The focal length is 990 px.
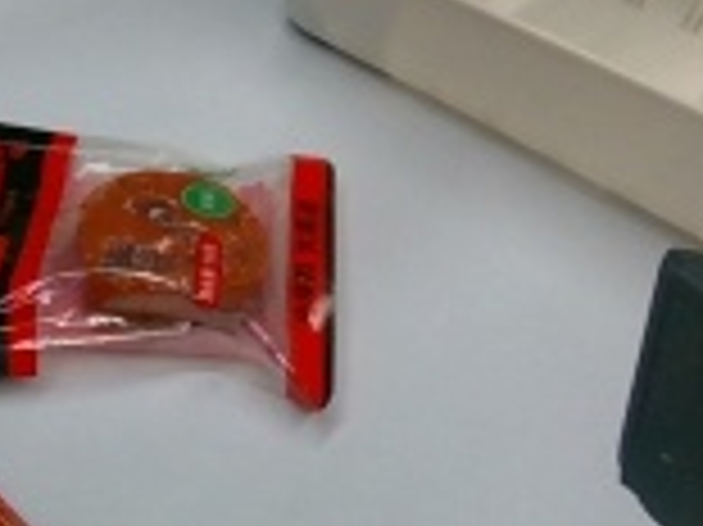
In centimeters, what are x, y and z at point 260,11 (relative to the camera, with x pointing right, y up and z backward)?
(-4.0, 10.6, -42.6)

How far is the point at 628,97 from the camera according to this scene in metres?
0.342

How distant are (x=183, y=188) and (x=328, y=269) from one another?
53 mm

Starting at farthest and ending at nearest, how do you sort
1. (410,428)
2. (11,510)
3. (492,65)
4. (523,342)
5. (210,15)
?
(210,15), (492,65), (523,342), (410,428), (11,510)

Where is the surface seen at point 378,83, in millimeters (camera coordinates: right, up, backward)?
(8, 70, -405)

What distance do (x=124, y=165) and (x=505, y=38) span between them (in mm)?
135

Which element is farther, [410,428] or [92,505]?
[410,428]

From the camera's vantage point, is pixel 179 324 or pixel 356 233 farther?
pixel 356 233

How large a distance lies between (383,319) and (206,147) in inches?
3.77

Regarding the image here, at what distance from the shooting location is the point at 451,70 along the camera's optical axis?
378 millimetres

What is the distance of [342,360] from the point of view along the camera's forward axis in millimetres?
304

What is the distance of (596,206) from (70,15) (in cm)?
21.7

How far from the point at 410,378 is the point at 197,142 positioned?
12.1 cm

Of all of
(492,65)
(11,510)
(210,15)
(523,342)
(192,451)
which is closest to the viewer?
(11,510)

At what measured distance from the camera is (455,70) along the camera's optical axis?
1.237 feet

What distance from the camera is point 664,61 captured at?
0.445m

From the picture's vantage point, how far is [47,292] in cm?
27.4

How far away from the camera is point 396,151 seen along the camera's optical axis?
37.8 cm

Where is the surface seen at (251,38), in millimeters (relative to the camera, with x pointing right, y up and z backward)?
(-42, 91, -411)

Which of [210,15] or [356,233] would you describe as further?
[210,15]

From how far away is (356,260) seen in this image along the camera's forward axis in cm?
33.4

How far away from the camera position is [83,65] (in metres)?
0.381

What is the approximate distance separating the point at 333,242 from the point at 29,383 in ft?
0.351
